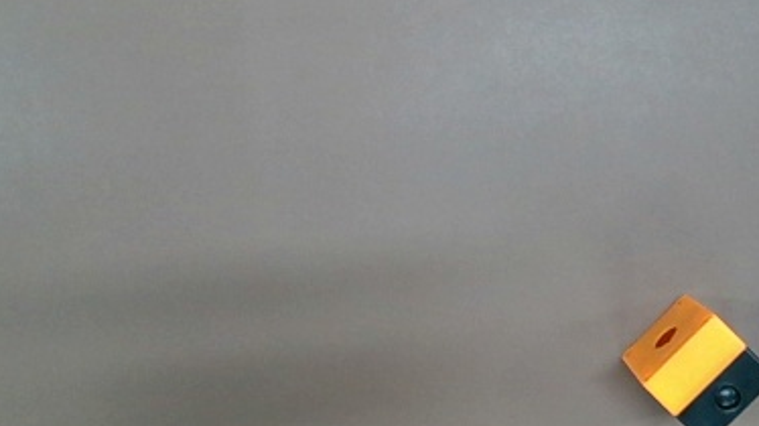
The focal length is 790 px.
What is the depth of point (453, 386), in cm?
63.0
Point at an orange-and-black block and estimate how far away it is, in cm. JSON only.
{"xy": [693, 362], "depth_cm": 55.2}
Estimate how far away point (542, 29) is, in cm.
60.7
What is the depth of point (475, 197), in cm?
61.8
